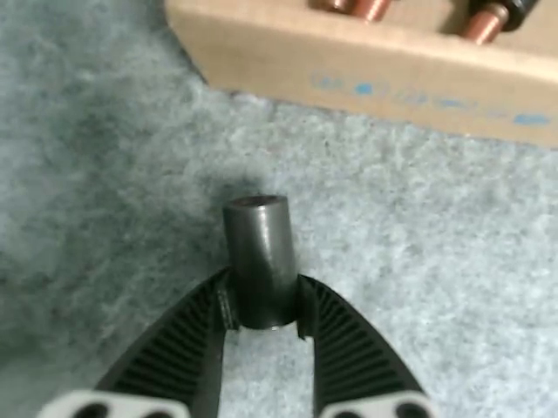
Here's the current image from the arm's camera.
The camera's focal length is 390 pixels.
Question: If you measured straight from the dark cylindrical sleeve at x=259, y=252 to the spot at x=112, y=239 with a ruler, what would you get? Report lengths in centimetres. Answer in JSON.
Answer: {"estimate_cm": 5.4}

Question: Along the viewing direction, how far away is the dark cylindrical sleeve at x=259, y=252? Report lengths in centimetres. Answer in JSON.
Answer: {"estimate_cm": 10.5}

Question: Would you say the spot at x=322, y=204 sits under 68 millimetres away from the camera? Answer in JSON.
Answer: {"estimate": false}

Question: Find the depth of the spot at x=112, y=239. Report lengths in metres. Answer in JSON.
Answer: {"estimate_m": 0.128}

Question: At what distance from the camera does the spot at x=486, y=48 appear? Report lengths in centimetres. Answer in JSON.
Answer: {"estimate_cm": 8.1}

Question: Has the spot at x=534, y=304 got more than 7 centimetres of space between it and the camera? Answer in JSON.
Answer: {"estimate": true}

